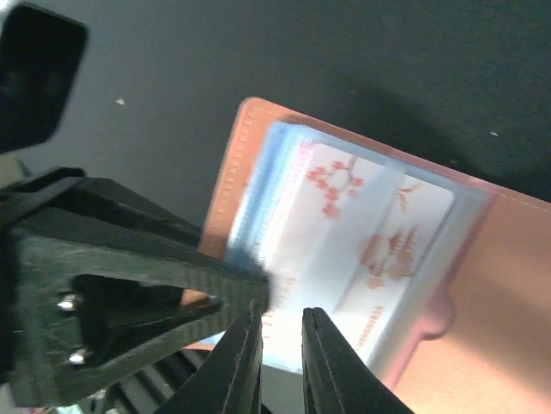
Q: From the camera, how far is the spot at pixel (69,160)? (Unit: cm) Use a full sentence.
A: The distance from the camera to the spot at pixel (69,160) is 30.4 cm.
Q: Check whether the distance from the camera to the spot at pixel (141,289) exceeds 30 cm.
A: no
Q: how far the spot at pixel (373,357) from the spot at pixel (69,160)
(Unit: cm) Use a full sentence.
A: As the crow flies, the spot at pixel (373,357) to the spot at pixel (69,160) is 29.9 cm.
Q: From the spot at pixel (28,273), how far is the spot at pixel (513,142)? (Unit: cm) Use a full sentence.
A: A straight line from the spot at pixel (28,273) to the spot at pixel (513,142) would be 16.5 cm long.
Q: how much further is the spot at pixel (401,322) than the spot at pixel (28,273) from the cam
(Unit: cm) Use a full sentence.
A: The spot at pixel (401,322) is farther from the camera than the spot at pixel (28,273) by 3.4 cm.
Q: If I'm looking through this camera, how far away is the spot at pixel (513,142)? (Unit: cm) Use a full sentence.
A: The estimated depth of the spot at pixel (513,142) from the camera is 11.9 cm.
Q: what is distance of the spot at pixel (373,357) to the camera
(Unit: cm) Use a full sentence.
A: In camera coordinates, the spot at pixel (373,357) has a depth of 13.9 cm.
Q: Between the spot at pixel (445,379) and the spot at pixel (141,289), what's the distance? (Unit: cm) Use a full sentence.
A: The vector from the spot at pixel (445,379) to the spot at pixel (141,289) has a length of 12.8 cm.
